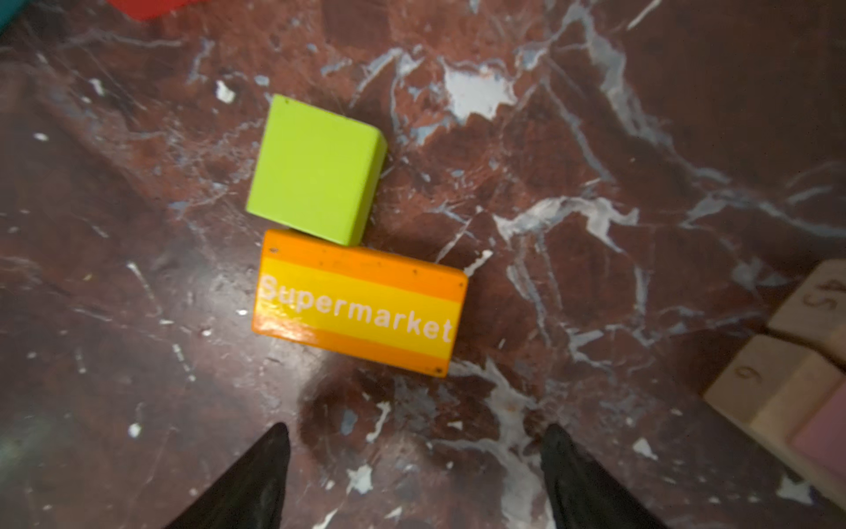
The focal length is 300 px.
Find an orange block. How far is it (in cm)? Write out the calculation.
Pixel: (374, 305)
Edge pixels: (259, 279), (457, 325)
Span in pixels = √((457 - 259)² + (325 - 279)²) = 203 px
Actual span ≈ 5.7 cm
Distance = focal length × actual span / span in pixels = 300 × 5.7 / 203 = 8.4 cm
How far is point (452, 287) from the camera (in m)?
0.082
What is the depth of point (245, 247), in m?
0.099
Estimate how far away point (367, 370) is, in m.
0.101
